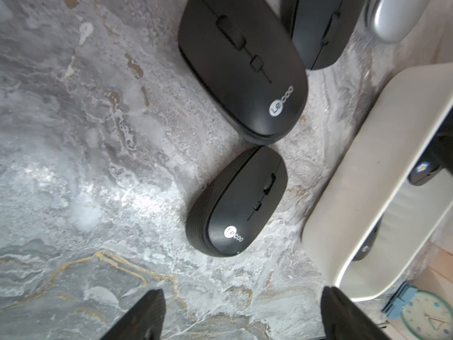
1. In pixel coordinates, is x of the rounded black plastic mouse at (326, 14) minus x of the small black mouse at (232, 209) negative or positive?
Positive.
2. Sweeping the gripper from the image's left edge toward its right edge, which object does it meet first, the small black mouse at (232, 209) or the rounded black plastic mouse at (326, 14)?
The small black mouse.
